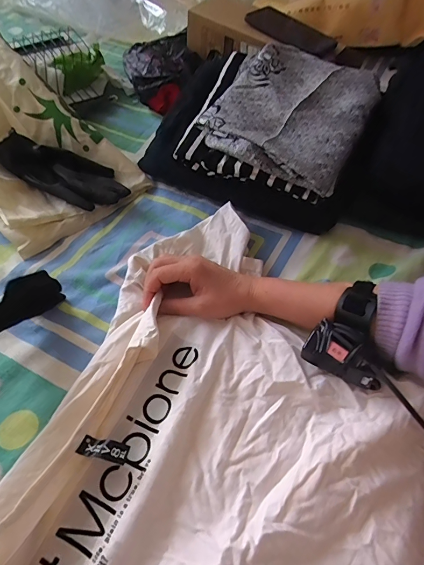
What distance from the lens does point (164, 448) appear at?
0.324 metres

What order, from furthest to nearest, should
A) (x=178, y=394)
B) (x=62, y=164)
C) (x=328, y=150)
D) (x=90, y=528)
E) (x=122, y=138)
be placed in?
(x=122, y=138) → (x=62, y=164) → (x=328, y=150) → (x=178, y=394) → (x=90, y=528)

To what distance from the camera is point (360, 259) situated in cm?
48.6

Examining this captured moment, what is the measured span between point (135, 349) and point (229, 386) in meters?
0.102

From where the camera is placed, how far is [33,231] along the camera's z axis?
46.5 centimetres

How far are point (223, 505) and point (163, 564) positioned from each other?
0.062 meters

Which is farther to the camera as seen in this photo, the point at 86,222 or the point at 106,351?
the point at 86,222

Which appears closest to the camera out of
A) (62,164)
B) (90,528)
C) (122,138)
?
(90,528)

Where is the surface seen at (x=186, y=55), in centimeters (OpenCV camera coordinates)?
(-4.6, -42.1, 67.9)

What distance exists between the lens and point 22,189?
1.672 ft

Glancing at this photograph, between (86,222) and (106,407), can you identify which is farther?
(86,222)

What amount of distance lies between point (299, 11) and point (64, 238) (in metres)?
0.656

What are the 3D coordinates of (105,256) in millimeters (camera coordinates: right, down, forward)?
(-137, -33, 472)

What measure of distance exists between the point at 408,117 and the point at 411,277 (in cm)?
28.4

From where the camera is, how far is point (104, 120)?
0.665 metres

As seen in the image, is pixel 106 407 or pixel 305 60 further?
pixel 305 60

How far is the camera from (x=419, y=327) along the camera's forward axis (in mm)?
326

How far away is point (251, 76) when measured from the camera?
522 mm

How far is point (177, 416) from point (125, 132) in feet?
1.665

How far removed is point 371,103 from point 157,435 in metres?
0.492

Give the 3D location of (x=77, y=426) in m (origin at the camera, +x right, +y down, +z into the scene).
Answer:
(-0.119, 0.128, 0.326)

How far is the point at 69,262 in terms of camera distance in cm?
46.3

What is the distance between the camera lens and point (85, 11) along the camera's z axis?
0.855 metres
